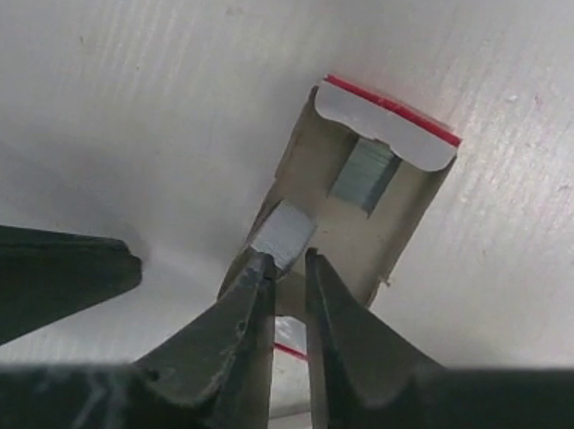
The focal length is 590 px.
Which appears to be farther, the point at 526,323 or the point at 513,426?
the point at 526,323

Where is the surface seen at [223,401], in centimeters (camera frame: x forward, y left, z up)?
(6.0, 0.6, -1.9)

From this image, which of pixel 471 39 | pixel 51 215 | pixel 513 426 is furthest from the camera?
pixel 51 215

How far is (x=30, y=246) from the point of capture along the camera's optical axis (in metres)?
0.142

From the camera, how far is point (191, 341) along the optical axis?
9.0 cm

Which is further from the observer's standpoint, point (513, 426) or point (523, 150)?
point (523, 150)

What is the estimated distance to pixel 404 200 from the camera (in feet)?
0.512

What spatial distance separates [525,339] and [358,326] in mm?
90

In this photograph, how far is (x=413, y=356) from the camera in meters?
0.084

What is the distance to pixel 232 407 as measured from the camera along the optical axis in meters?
0.062

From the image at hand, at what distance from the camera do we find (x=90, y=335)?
18.3 centimetres

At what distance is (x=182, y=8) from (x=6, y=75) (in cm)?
5.5

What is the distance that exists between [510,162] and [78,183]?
12.0 centimetres

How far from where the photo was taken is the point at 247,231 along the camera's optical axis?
16.7 centimetres

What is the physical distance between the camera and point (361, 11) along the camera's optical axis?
0.146 meters

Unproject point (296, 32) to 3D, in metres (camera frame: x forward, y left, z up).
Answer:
(0.150, -0.003, 0.047)

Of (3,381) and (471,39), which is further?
(471,39)

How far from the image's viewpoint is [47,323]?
16.1 centimetres

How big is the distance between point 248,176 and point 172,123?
2.6 centimetres

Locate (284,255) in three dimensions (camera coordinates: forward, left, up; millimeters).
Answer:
(153, 1, -11)

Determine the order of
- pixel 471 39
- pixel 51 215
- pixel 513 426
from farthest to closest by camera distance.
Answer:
pixel 51 215
pixel 471 39
pixel 513 426

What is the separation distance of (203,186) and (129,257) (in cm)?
3.0

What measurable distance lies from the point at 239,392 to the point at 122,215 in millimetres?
112
